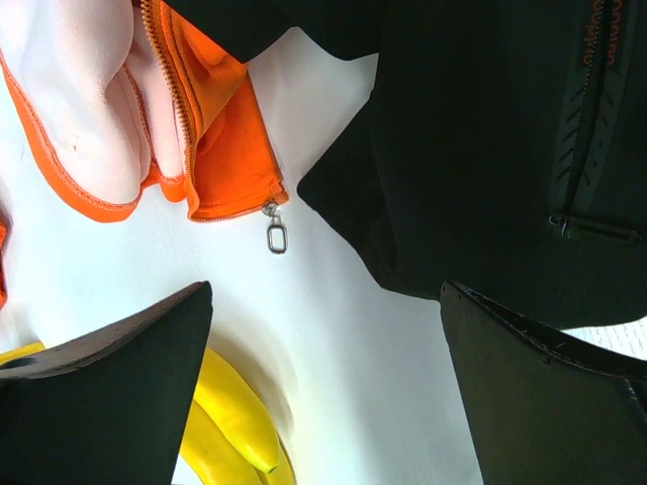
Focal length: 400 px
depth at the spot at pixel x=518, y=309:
19.6 centimeters.
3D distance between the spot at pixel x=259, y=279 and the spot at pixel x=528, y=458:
26.8 centimeters.
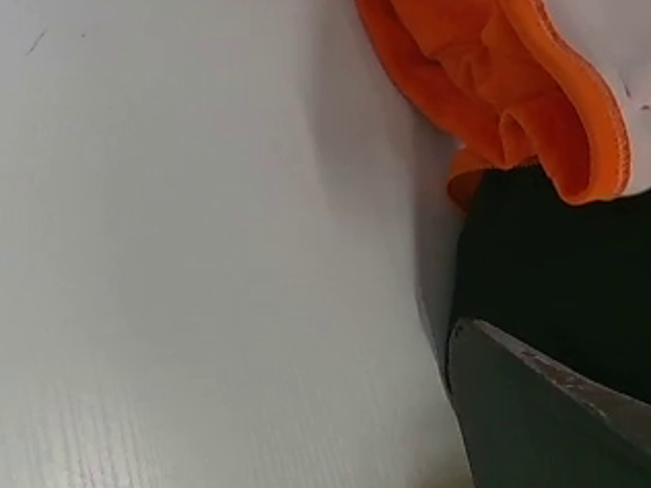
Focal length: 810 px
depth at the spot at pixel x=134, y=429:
33.3 centimeters.
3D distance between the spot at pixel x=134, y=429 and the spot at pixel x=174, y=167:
12.4 centimeters.
